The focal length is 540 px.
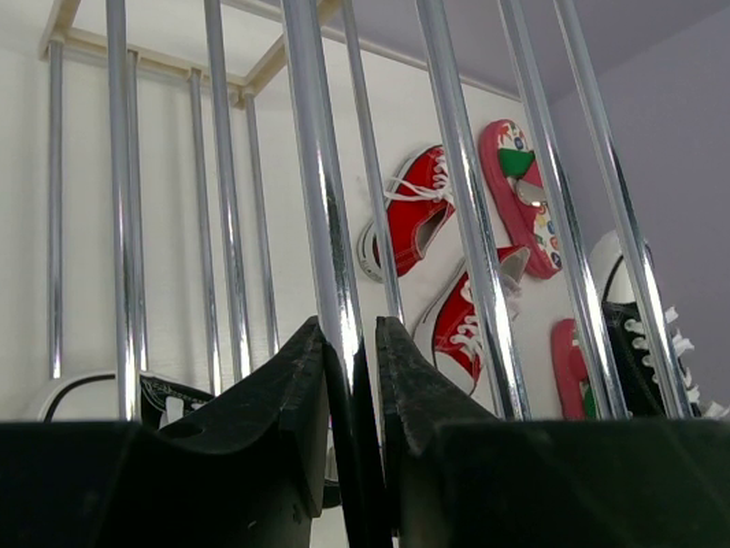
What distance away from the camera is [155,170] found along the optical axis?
470 millimetres

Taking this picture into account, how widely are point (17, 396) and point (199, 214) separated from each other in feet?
0.65

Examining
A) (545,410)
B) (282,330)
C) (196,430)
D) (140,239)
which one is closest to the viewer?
(196,430)

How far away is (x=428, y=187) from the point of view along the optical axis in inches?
25.01

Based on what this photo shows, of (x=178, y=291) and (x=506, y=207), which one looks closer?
(x=178, y=291)

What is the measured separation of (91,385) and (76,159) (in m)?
0.19

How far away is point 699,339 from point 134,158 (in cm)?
80.7

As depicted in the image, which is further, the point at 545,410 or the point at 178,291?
the point at 545,410

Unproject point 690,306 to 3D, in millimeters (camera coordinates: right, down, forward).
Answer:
(501, 50, 808)

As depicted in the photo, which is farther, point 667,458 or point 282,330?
point 282,330

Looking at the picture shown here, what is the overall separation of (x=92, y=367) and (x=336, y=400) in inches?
13.66

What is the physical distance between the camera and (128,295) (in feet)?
1.36

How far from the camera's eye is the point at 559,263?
0.79 meters

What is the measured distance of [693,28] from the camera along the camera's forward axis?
2.614 feet

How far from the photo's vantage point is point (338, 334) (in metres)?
0.12

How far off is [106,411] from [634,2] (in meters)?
0.81

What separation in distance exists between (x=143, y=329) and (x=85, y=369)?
0.05 meters

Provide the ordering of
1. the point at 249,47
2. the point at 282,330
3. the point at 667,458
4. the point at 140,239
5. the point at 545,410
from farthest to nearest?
the point at 545,410, the point at 249,47, the point at 282,330, the point at 140,239, the point at 667,458

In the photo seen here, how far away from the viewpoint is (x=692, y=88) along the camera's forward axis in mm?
801

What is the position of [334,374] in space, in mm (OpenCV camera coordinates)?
(-6, 21, 115)

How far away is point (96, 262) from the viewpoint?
0.42m

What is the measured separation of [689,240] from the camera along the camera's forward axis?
0.81 metres

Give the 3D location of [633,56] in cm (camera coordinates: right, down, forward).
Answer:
(44.5, -35.9, 86.6)
